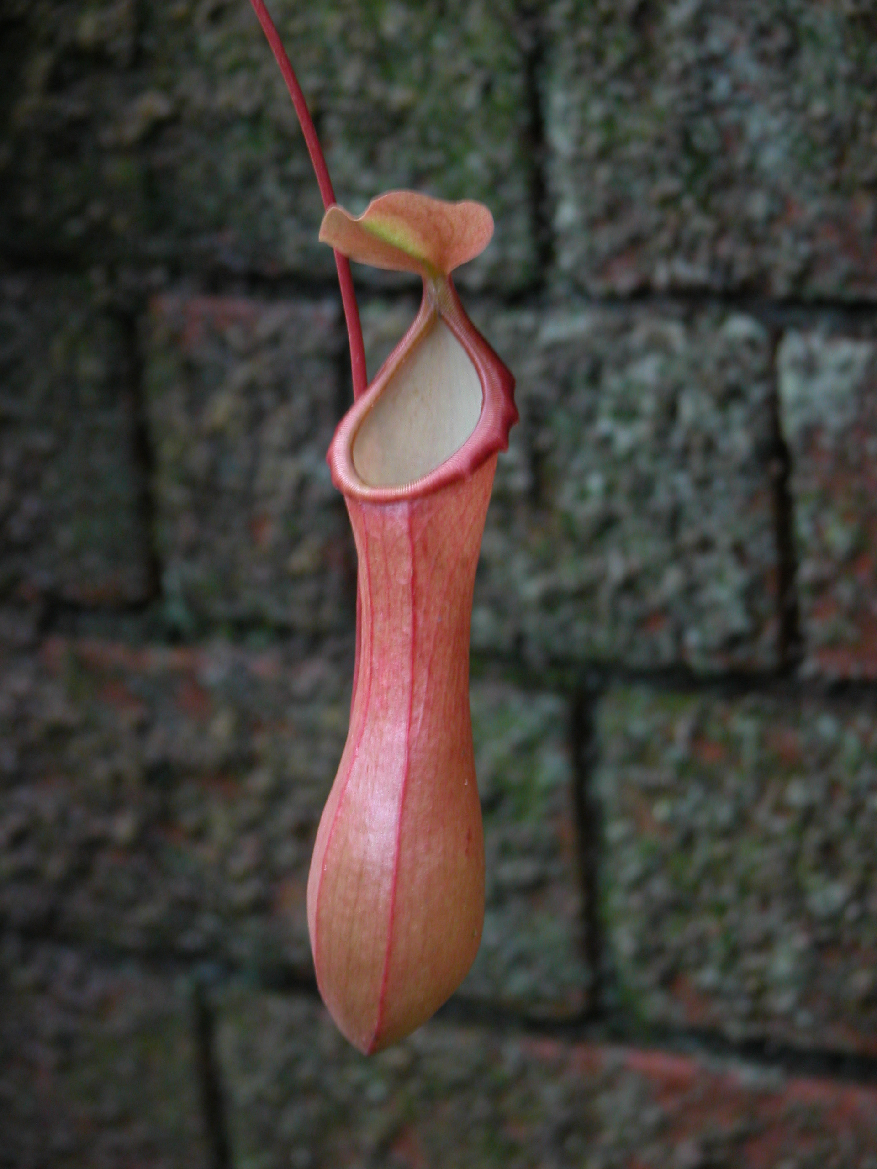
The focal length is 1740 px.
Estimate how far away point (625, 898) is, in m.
0.351
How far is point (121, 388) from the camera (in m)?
0.357
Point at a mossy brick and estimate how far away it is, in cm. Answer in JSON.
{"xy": [631, 491], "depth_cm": 33.1}
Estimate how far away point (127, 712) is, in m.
0.374
